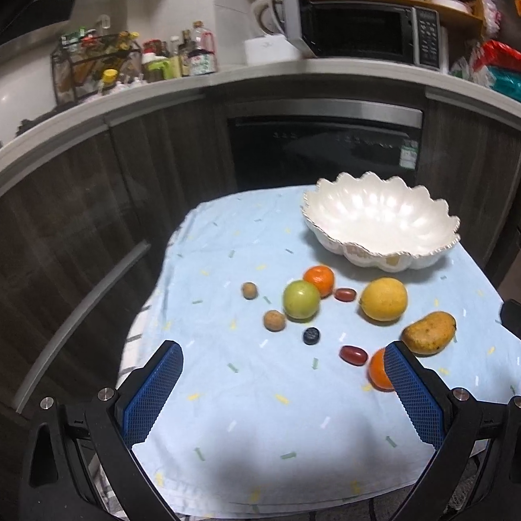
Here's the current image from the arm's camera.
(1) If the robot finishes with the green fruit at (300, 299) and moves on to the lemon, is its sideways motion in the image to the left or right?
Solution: Right
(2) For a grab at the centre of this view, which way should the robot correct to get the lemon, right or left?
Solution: Right
